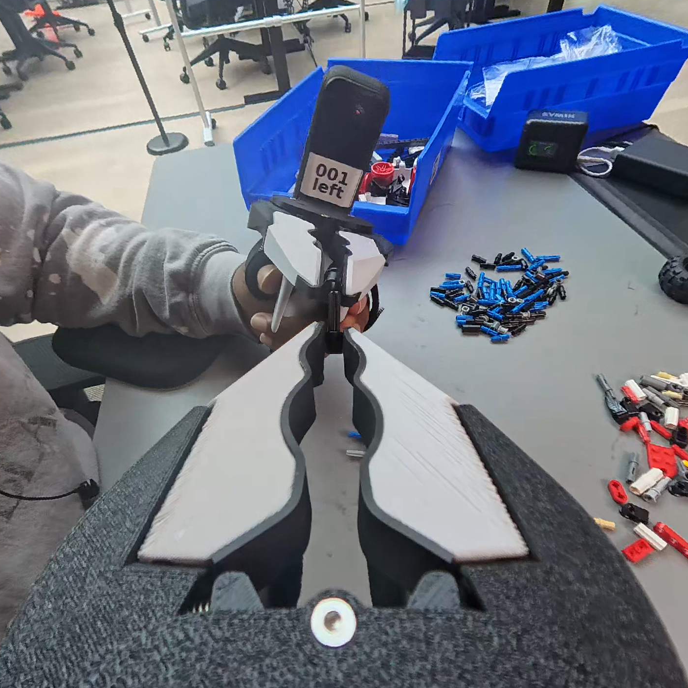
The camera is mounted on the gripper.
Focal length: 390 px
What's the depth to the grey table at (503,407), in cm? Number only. 31.8
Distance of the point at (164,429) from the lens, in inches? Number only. 12.8
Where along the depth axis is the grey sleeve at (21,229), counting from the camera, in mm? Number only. 340
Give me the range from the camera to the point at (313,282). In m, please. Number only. 0.166
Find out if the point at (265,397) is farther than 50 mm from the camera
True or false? True
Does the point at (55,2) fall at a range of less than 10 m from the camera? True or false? True
